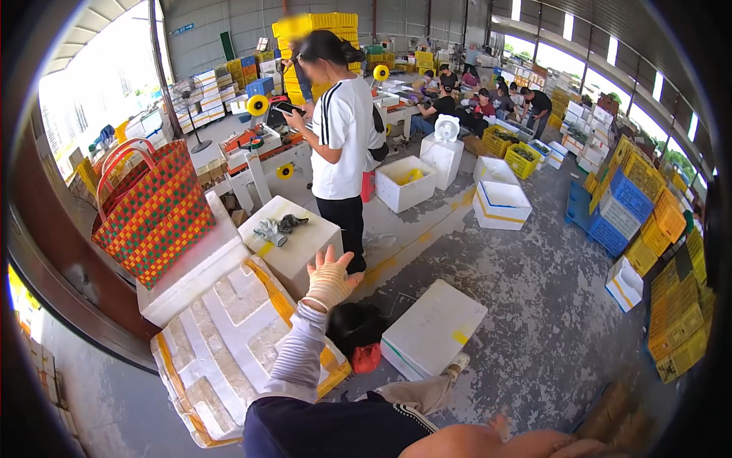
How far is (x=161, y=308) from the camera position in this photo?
1.773 ft

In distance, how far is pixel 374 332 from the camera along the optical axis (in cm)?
133.9

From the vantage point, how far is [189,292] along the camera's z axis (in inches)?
23.48

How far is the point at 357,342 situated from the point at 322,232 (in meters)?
0.666

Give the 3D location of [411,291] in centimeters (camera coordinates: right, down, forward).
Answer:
(33.9, 43.1, 168.2)

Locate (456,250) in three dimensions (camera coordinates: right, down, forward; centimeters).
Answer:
(78.0, 15.0, 193.2)

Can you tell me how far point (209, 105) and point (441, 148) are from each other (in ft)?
17.367

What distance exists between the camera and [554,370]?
3.934ft

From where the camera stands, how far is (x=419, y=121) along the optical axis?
2.866 m

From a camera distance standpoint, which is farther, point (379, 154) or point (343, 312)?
point (379, 154)

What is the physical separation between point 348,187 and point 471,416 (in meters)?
1.612

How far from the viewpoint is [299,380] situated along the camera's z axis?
35.4 cm

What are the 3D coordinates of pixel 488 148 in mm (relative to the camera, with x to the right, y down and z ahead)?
(1913, -1333, 3136)

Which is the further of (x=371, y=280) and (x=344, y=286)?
(x=371, y=280)

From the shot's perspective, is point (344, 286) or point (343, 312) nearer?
point (344, 286)

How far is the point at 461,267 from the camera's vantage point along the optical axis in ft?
5.936

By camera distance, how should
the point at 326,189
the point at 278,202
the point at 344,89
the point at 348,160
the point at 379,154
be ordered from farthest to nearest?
the point at 379,154 > the point at 278,202 > the point at 326,189 > the point at 348,160 > the point at 344,89

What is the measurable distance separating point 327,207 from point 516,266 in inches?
68.27

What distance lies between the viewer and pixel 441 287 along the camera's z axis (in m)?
1.303

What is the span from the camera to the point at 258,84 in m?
3.843

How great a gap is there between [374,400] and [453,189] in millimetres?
2388

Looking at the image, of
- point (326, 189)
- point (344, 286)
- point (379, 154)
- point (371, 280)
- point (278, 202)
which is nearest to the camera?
point (344, 286)

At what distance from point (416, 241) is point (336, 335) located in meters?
1.082
